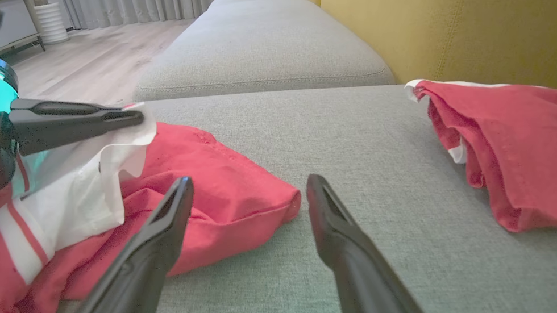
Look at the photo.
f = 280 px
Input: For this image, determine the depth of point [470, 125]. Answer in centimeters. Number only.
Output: 20.6
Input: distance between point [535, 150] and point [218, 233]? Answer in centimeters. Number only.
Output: 20.8
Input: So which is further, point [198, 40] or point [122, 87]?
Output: point [122, 87]
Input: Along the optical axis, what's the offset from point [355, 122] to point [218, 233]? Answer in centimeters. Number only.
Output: -15.6
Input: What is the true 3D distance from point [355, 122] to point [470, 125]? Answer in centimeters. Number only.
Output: 10.7
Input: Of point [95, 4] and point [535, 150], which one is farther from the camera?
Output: point [95, 4]
